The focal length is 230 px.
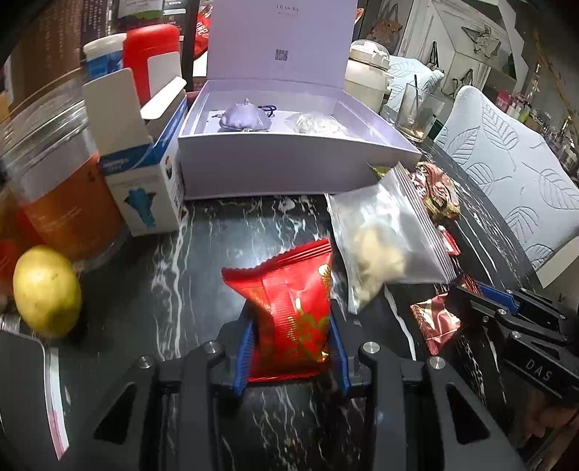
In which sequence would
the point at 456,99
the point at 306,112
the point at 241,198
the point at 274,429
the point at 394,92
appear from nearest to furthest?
the point at 274,429 < the point at 241,198 < the point at 306,112 < the point at 456,99 < the point at 394,92

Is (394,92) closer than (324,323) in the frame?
No

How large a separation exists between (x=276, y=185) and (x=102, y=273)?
0.156 meters

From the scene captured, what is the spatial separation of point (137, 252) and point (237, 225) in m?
0.079

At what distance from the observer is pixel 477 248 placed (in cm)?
20.3

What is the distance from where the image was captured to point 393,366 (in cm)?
6.2

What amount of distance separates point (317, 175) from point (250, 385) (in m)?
0.163

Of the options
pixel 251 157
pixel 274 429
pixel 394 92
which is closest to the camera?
pixel 274 429

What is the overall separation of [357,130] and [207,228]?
256 millimetres

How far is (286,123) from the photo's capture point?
30.1cm

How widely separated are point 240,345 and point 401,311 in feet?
0.381

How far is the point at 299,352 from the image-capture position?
88 mm

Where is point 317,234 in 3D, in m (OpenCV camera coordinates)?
(0.021, 0.000, 0.173)

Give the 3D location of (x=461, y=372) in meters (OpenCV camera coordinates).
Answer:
(0.130, 0.100, 0.109)

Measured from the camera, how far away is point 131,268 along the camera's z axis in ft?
0.418

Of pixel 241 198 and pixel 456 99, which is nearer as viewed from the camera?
pixel 241 198

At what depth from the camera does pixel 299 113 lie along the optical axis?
31.4 cm

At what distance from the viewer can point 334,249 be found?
0.545 ft

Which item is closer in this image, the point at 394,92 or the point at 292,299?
the point at 292,299

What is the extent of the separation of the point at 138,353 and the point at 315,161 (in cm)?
18.5

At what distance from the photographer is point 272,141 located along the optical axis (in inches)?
6.11

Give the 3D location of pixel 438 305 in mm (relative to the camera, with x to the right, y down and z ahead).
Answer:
(108, 49, 132)

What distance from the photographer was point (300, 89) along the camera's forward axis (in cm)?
31.3
